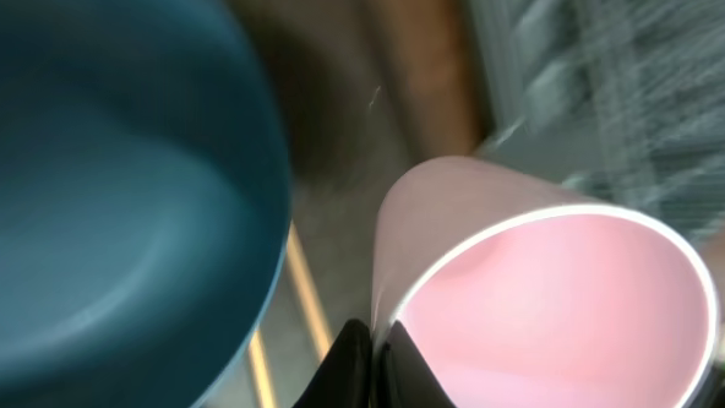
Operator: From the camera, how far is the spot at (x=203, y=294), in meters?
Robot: 0.168
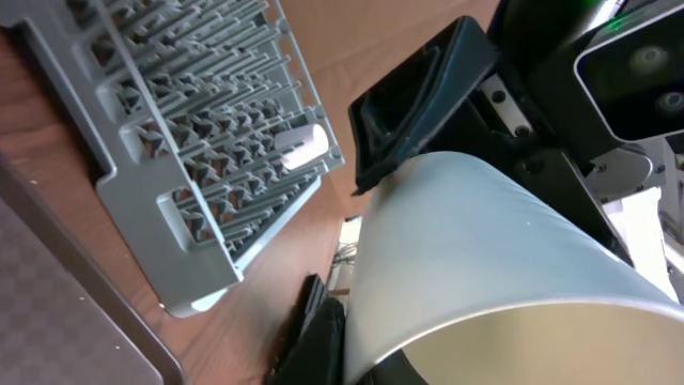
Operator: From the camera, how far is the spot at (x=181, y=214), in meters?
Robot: 0.339
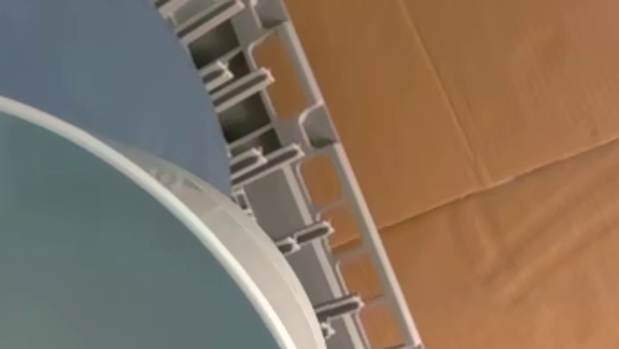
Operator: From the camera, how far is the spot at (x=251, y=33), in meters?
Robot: 0.439
